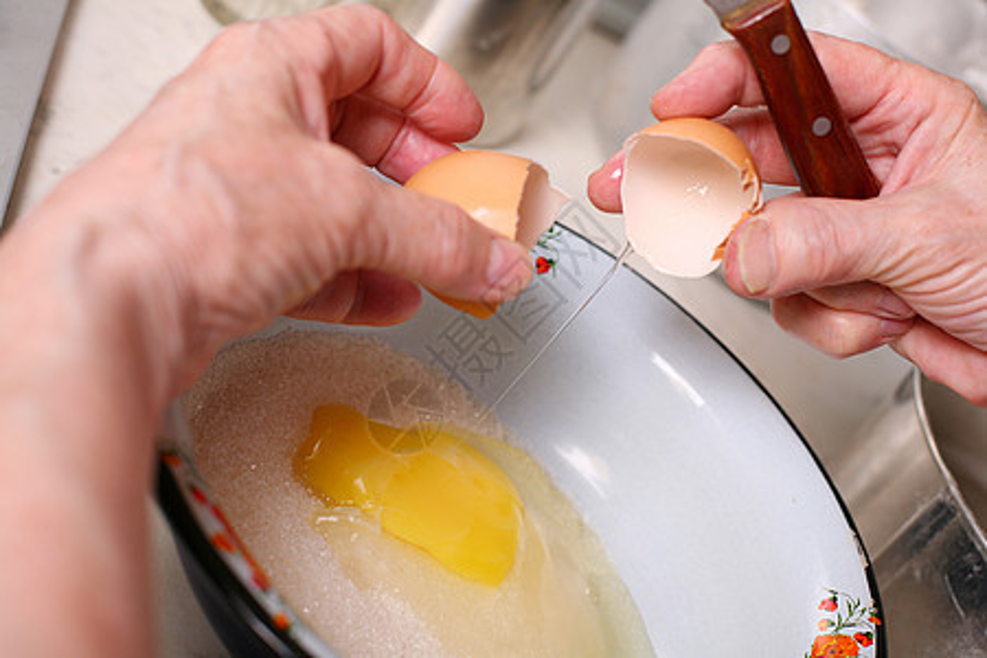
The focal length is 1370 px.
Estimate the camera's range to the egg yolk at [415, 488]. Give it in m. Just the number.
0.433

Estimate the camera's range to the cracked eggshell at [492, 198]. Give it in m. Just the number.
0.378

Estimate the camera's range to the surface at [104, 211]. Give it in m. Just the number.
0.293

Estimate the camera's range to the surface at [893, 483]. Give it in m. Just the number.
0.468

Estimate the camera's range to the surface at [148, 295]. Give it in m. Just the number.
0.293

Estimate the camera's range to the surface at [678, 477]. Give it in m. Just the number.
0.467

